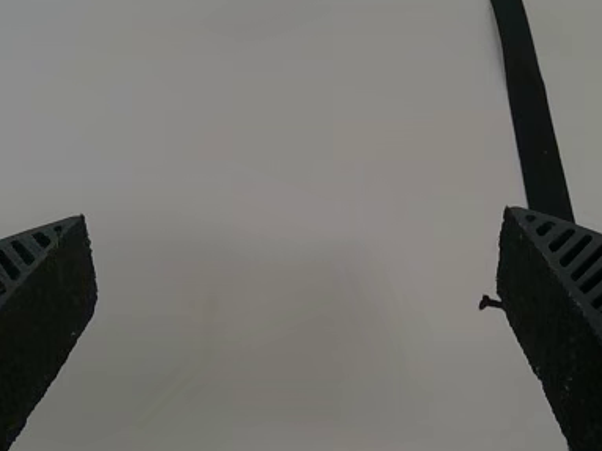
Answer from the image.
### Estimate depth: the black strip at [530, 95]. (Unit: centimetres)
That's 39.1 centimetres.

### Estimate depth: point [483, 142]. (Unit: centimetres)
That's 36.8 centimetres.

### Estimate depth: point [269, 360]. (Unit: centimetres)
That's 28.8 centimetres.

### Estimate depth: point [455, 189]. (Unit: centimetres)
That's 34.7 centimetres.

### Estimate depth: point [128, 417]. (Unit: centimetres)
That's 27.5 centimetres.

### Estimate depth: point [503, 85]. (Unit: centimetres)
That's 39.8 centimetres.

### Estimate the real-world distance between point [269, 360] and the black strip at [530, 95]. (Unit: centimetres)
Just about 24.2 centimetres.

